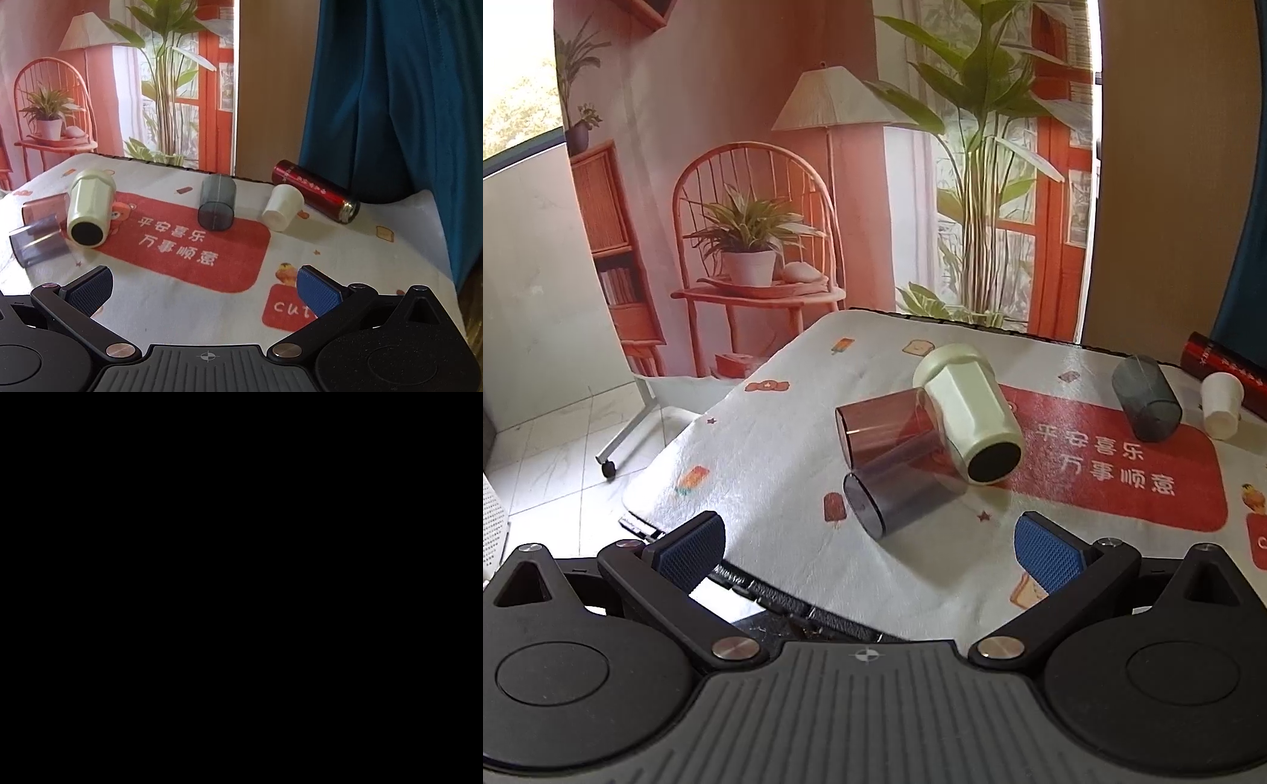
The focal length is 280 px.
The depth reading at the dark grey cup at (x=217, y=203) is 47.0 cm.
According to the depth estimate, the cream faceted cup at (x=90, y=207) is 40.4 cm from the camera.
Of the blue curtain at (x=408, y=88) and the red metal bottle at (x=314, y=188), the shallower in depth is the blue curtain.
